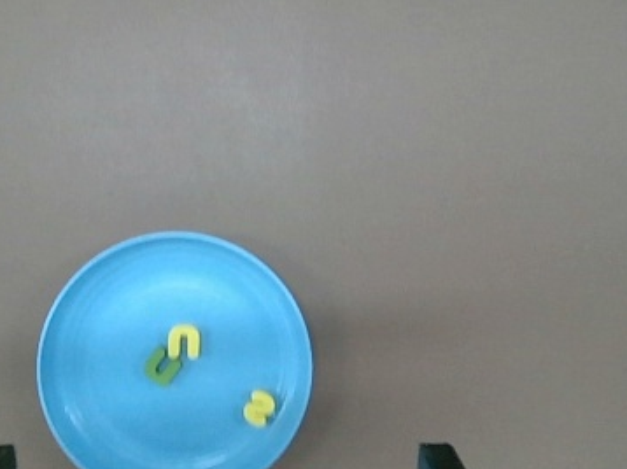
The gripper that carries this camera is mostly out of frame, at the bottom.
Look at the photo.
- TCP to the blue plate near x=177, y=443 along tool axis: 333 mm
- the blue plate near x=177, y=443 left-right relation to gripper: Left
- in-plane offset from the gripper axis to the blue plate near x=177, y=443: 54 mm to the left, then 149 mm down
